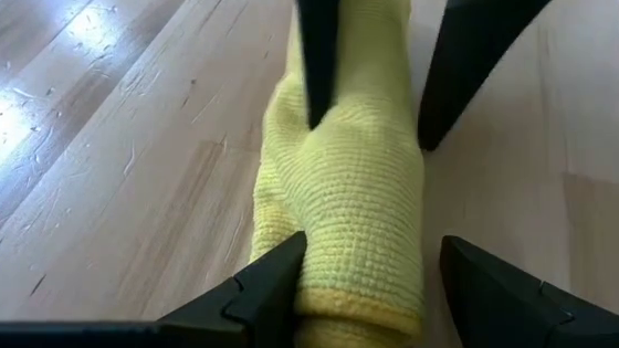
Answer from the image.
what sideways move puts the gripper in line with the yellow towel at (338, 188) in inches? Count left as positive.
Answer: 0.5
